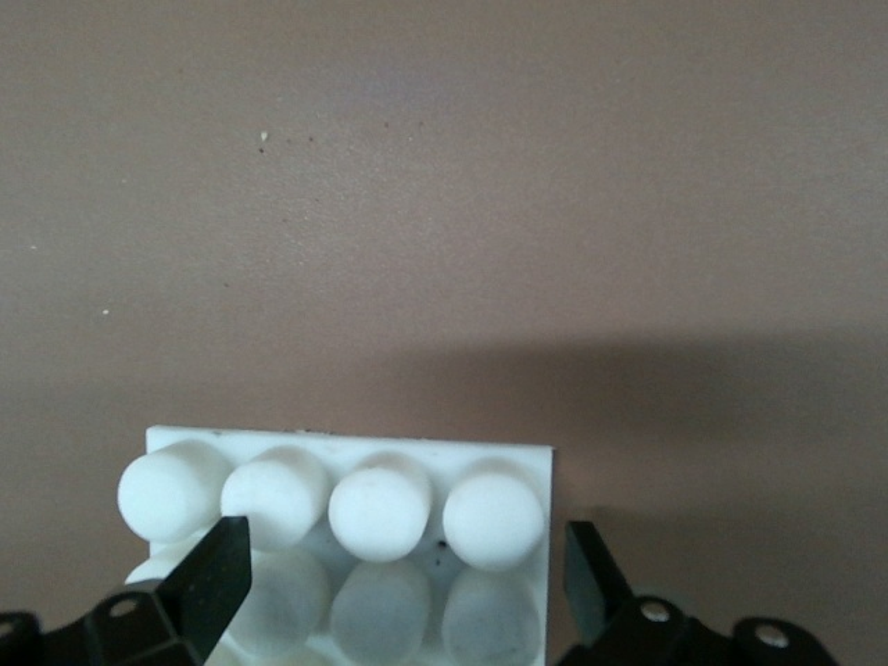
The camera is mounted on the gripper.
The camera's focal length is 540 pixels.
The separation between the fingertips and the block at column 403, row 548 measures 1.9 cm.
